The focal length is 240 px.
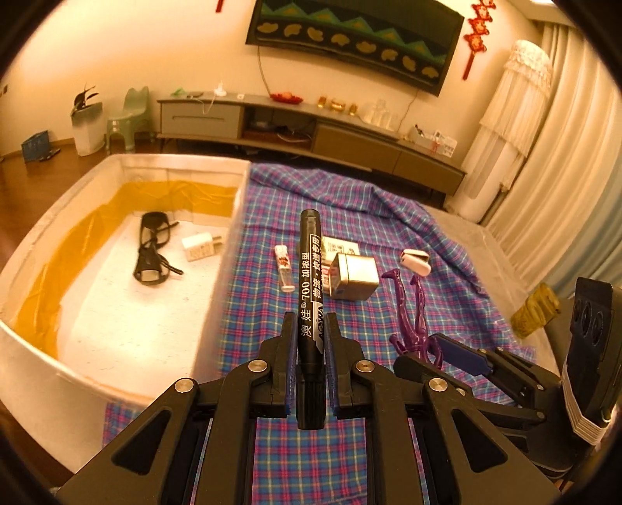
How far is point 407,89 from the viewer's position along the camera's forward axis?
134.1 centimetres

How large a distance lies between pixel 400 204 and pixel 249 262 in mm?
344

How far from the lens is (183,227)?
349 mm

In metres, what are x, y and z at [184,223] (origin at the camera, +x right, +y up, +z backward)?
(-0.201, 0.055, -0.355)

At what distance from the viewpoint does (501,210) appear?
1.438 meters

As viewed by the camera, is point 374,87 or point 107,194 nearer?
point 107,194

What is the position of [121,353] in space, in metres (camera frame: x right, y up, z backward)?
(-0.209, -0.108, -0.194)

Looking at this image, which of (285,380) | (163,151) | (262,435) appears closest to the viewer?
(285,380)

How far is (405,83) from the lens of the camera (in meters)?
1.310

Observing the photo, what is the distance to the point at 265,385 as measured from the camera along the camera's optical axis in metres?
0.073

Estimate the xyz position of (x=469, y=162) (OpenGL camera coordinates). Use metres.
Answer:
(1.259, 0.736, -1.442)

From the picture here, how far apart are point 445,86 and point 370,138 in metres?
0.878

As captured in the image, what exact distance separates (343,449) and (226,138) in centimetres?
164.1

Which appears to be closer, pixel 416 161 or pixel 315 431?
pixel 315 431

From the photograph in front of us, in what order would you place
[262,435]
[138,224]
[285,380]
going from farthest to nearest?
[138,224] > [262,435] > [285,380]

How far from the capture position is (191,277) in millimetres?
292

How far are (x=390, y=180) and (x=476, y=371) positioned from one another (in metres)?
1.798

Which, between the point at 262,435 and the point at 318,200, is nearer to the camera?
the point at 262,435

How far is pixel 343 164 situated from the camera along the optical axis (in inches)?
63.52

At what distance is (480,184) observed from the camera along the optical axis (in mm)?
1418

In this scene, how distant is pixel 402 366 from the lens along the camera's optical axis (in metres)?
0.133

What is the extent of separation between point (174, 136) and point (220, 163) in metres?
1.488

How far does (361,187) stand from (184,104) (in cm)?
140.6
